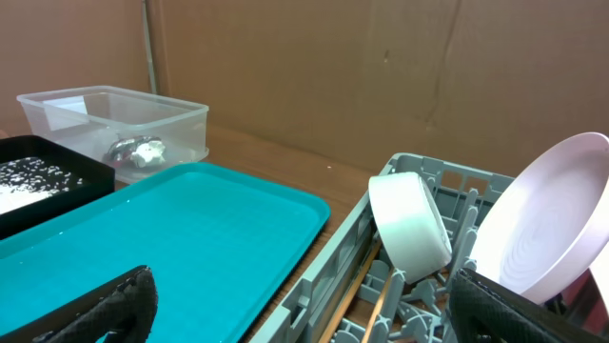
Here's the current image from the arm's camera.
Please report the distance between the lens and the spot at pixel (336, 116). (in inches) 26.2 in
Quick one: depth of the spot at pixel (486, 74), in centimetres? 50.1 cm
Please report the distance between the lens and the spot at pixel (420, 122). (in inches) 22.7 in
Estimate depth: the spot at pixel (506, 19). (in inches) 18.4 in
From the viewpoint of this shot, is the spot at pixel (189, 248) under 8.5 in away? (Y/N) N
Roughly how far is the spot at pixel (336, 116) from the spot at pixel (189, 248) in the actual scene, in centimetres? 41.1 cm
